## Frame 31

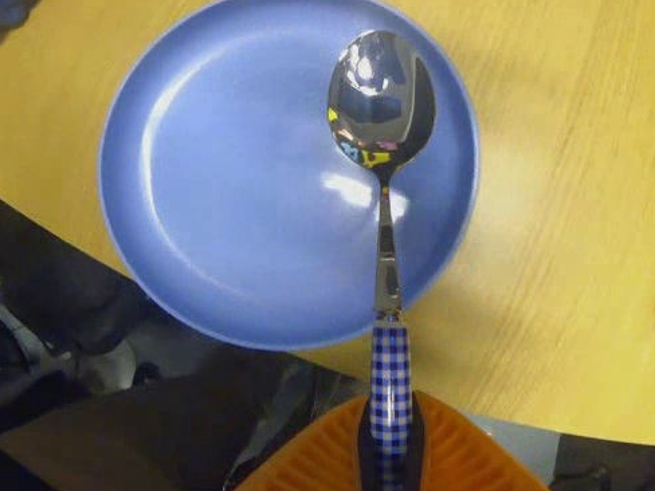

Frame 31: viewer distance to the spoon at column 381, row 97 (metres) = 0.16
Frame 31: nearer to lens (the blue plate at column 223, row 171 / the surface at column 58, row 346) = blue plate at column 223, row 171
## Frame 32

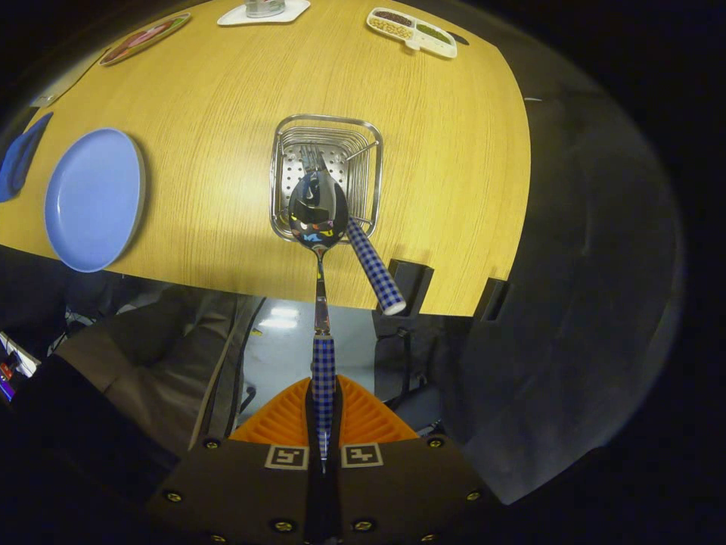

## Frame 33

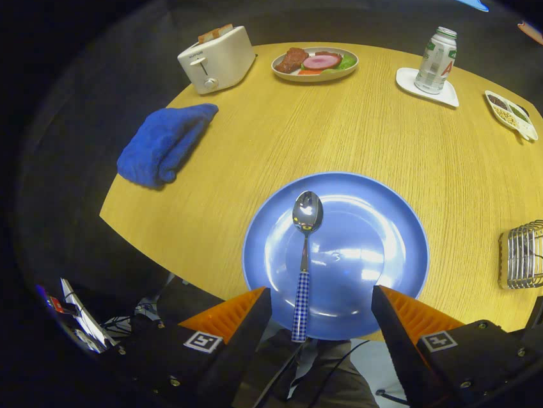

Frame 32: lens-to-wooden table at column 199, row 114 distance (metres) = 0.18
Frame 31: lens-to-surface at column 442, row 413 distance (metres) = 0.12
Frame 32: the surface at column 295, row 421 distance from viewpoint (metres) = 0.08
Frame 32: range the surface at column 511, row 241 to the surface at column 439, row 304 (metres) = 0.17
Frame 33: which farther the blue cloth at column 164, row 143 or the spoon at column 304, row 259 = blue cloth
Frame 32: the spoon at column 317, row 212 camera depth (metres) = 0.14
